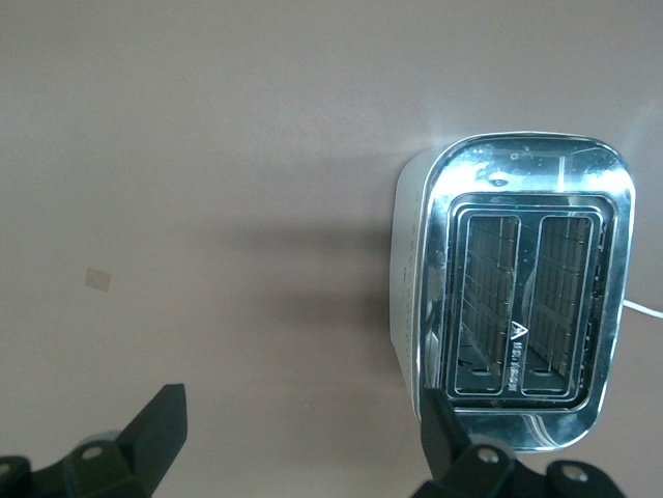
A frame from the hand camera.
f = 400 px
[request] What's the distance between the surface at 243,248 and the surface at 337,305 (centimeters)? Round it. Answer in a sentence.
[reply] The surface at 243,248 and the surface at 337,305 are 13 cm apart.
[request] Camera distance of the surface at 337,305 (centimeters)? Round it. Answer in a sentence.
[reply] The distance from the camera to the surface at 337,305 is 49 cm.
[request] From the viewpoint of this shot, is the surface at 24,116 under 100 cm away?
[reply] Yep
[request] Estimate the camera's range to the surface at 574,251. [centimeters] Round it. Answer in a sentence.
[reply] Along the camera's viewing axis, the surface at 574,251 is 30 cm out.
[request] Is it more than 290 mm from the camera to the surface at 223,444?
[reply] Yep
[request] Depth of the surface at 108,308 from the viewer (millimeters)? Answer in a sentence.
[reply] Measured from the camera, the surface at 108,308 is 490 mm away.
